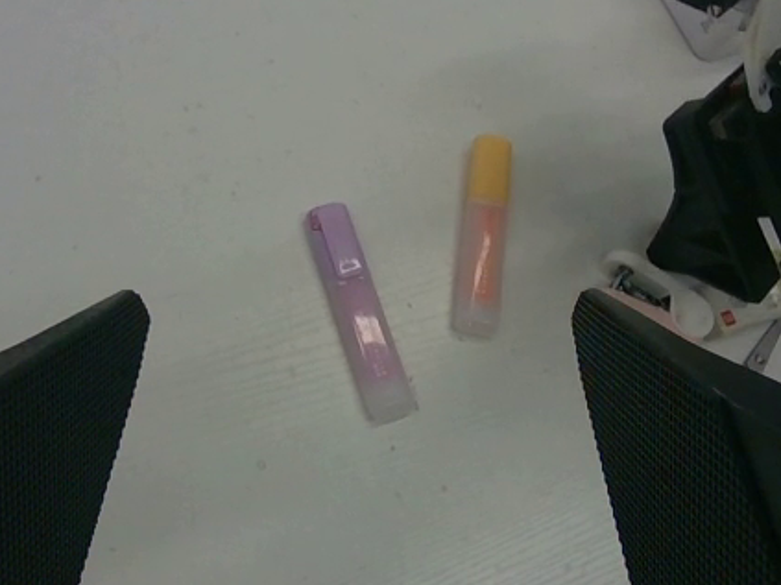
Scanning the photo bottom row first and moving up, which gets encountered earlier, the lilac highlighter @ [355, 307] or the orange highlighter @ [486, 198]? The lilac highlighter
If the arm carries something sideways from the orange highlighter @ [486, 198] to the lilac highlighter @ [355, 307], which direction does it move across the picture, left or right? Left
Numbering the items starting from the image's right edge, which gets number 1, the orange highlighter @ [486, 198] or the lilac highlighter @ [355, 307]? The orange highlighter
